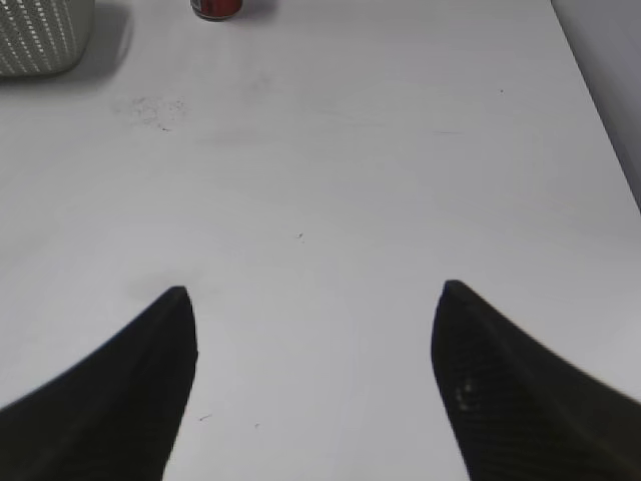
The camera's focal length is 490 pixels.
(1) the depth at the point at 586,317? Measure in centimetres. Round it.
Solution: 36 cm
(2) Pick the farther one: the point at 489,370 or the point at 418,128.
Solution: the point at 418,128
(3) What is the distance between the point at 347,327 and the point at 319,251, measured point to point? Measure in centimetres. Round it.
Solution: 6 cm
